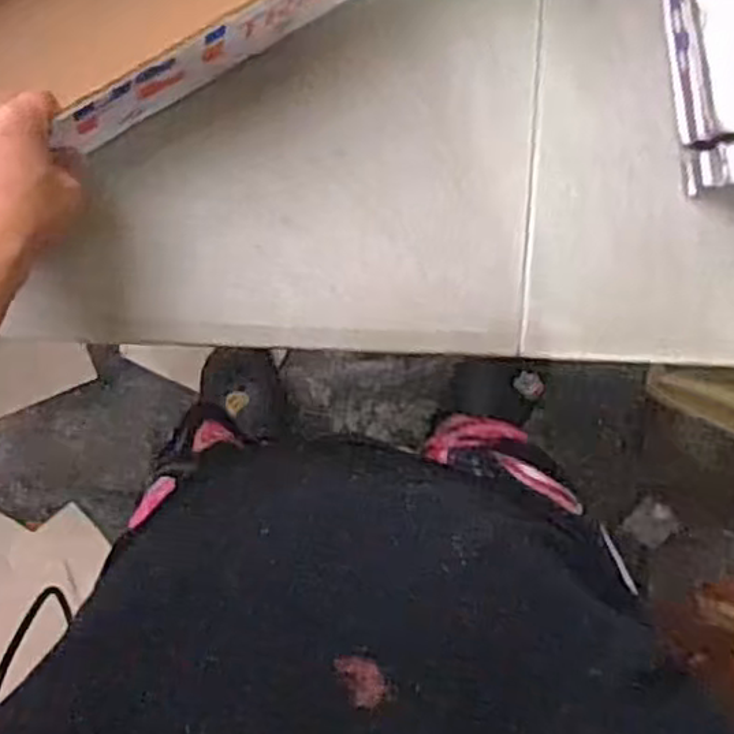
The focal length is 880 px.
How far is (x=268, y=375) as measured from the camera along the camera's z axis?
1.374 metres

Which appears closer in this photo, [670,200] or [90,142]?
[90,142]

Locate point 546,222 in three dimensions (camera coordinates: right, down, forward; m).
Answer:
(0.109, -0.095, 0.614)

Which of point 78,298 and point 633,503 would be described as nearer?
point 78,298

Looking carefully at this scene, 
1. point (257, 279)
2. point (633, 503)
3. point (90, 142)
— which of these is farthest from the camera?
point (633, 503)

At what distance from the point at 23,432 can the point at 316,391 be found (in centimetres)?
46.5

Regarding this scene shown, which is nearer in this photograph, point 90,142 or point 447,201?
point 90,142

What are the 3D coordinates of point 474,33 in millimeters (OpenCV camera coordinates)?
(65, -219, 606)

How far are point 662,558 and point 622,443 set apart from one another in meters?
0.180

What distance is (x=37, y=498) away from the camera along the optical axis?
1.332 meters

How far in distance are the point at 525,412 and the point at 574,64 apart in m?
0.853

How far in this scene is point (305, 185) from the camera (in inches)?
23.60

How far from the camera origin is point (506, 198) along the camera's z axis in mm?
608

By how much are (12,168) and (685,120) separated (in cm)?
41.4

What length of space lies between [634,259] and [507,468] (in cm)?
16.8

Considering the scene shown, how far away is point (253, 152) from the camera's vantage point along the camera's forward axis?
59.4 centimetres

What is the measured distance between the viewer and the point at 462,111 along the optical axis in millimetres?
606

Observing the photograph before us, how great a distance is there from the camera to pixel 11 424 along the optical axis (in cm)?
128.6

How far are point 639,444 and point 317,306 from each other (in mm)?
948

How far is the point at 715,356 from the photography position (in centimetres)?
62.1

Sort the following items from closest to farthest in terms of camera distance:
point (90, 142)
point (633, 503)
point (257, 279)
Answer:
point (90, 142) < point (257, 279) < point (633, 503)

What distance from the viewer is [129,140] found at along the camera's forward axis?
568 mm

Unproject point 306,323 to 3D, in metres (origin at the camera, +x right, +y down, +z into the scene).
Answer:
(-0.044, -0.030, 0.597)
